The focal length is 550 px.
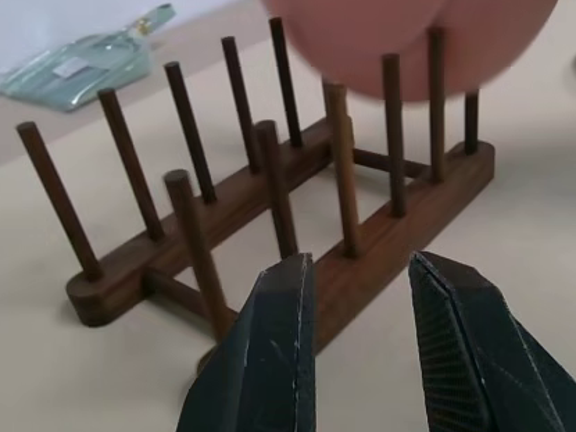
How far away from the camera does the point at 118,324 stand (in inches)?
10.02

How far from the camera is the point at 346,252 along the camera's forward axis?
23.9 cm

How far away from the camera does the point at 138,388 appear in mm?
218

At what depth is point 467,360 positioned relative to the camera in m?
0.068

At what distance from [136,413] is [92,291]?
69 millimetres

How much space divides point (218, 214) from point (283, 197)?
0.106 metres

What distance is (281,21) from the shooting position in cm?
31.3

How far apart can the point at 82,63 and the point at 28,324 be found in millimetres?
394

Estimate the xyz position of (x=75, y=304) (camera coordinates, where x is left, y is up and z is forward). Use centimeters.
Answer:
(9.8, -4.1, 25.6)

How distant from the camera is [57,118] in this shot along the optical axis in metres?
0.512

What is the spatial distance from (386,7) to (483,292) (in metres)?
0.218

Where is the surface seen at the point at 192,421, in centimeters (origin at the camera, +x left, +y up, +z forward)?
(1.1, -2.4, 6.5)

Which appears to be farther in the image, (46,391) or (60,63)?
(60,63)

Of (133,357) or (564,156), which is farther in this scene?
(564,156)

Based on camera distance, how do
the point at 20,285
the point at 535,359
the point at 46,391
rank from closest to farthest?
the point at 535,359 < the point at 46,391 < the point at 20,285

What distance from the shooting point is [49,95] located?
0.547 m

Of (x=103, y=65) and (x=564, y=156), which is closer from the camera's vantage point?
(x=564, y=156)

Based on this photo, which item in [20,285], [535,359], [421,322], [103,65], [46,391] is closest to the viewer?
[535,359]

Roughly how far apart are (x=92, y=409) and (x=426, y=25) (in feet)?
0.720

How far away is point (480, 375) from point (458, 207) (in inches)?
9.03

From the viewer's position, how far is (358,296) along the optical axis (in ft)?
0.767

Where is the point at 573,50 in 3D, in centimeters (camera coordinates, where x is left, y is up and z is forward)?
(-24.1, 14.0, 45.0)

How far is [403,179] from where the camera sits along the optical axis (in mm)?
253
